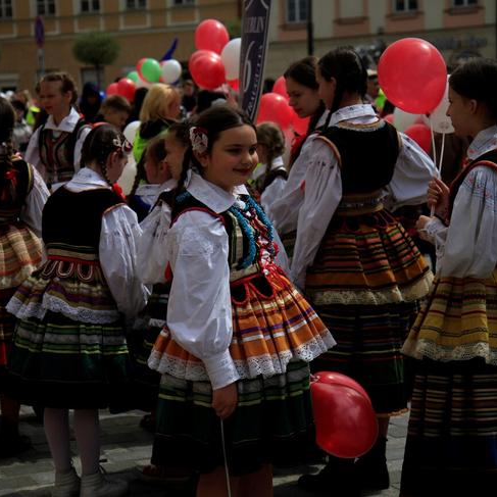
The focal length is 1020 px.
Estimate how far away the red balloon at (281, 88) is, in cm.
831.6
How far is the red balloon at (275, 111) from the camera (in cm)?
755.9
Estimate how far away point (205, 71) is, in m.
8.688
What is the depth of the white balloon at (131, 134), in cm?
849.2
